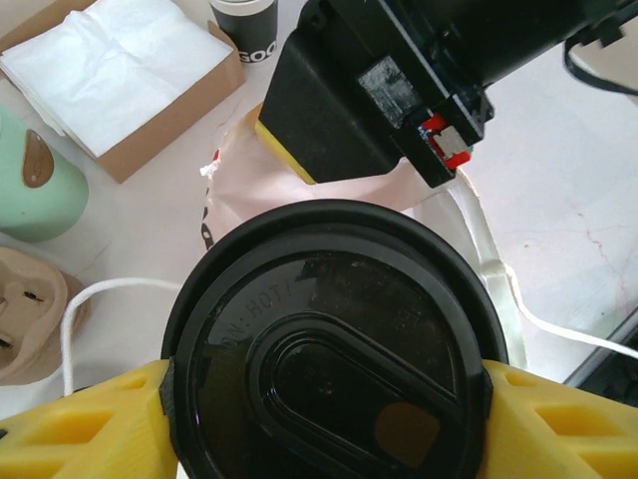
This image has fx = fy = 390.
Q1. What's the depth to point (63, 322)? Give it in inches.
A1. 13.2 in

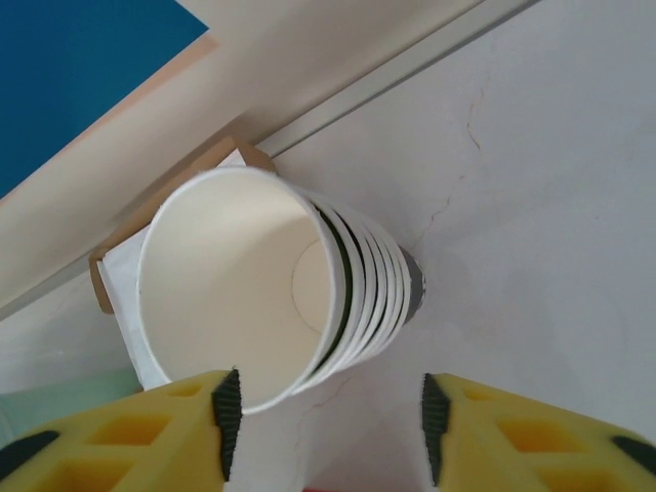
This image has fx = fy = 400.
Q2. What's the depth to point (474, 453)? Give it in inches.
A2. 2.5 in

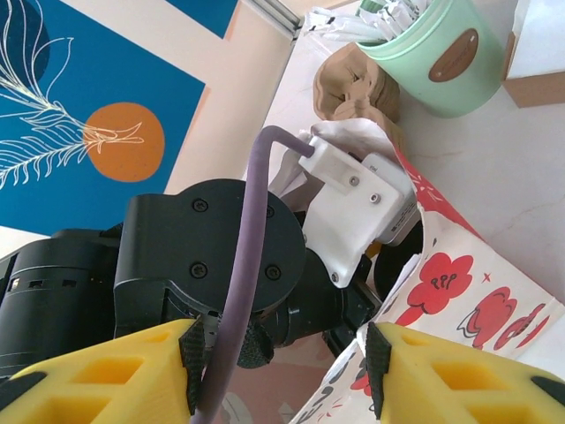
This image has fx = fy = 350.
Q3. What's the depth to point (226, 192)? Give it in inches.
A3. 5.6 in

